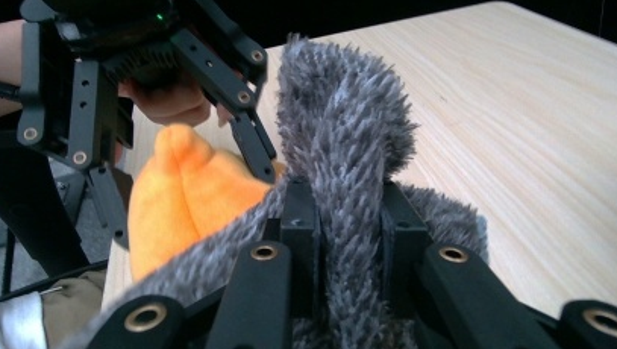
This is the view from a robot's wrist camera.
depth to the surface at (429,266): 0.066 m.
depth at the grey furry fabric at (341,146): 0.084 m.
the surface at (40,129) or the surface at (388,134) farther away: The surface at (40,129).
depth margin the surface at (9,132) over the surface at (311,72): 0.210 m.
